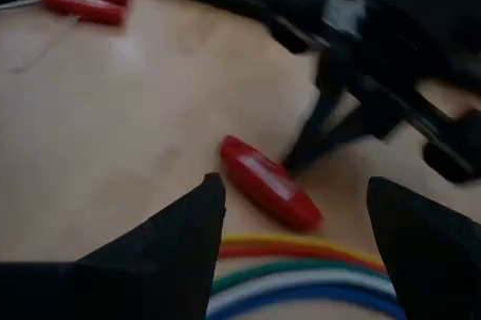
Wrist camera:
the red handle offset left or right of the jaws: 0.7 centimeters to the left
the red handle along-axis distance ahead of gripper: 7.5 centimeters
